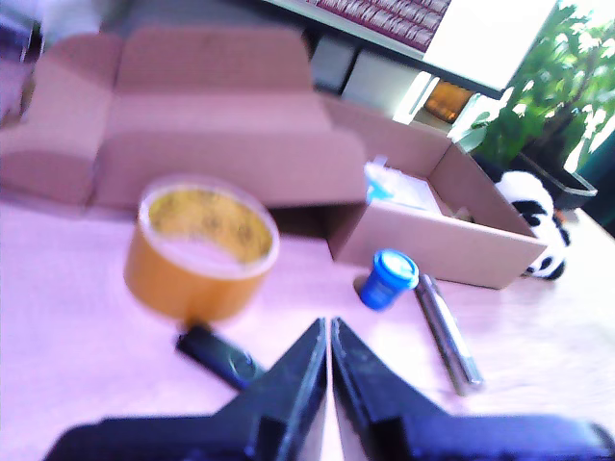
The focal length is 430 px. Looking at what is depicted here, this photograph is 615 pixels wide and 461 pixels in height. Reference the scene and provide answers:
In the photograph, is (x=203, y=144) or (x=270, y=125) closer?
(x=203, y=144)

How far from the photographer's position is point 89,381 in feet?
0.71

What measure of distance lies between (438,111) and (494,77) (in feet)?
0.33

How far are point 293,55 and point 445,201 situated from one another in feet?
0.85

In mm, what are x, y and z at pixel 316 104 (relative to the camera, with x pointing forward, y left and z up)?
(452, -9, 130)

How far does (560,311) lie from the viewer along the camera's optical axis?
47.0cm

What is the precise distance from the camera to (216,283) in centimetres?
24.5

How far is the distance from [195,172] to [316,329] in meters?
0.19

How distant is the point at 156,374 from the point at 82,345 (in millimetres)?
40

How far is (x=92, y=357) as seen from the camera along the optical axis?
0.738 feet

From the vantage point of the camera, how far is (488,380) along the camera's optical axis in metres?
0.34

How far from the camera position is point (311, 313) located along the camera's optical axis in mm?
312

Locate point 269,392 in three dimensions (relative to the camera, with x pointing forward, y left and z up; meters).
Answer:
(0.087, 0.008, -0.033)

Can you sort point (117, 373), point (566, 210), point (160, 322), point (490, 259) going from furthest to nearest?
point (566, 210) > point (490, 259) > point (160, 322) > point (117, 373)

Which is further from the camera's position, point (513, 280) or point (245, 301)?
point (513, 280)

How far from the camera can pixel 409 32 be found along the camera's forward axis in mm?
539

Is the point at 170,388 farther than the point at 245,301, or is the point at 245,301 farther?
the point at 245,301

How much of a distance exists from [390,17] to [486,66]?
0.17 metres

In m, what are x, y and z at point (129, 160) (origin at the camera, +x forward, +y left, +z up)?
(0.270, 0.108, 0.043)

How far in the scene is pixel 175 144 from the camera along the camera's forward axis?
0.27 m

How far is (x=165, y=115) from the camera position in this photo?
41.6 cm

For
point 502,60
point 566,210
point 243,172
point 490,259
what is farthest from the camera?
point 566,210

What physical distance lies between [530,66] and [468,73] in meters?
0.20
